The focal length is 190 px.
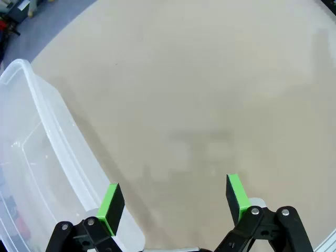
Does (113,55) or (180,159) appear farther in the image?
(113,55)

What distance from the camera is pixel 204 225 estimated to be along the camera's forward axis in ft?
0.76

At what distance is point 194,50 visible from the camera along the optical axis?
26.0 cm

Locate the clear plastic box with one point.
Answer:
(31, 158)

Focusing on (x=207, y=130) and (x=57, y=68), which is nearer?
(x=207, y=130)

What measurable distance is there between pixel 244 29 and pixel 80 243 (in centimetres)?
32.3

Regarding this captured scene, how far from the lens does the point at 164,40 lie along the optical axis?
270 mm

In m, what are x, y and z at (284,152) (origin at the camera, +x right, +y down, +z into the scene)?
(0.158, 0.032, 0.224)

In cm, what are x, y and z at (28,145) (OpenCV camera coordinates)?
(-26.5, 3.2, 29.3)

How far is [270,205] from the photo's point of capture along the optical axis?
21.9 cm

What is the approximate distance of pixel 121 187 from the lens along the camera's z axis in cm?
25.5

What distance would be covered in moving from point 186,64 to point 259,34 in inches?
5.03

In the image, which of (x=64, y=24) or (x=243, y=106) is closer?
(x=243, y=106)

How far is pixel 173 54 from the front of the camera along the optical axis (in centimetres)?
26.5

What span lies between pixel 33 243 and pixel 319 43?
0.67 meters

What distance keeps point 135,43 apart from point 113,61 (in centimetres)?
4.6

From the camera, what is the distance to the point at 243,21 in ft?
0.83

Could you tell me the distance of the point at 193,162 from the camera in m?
0.24
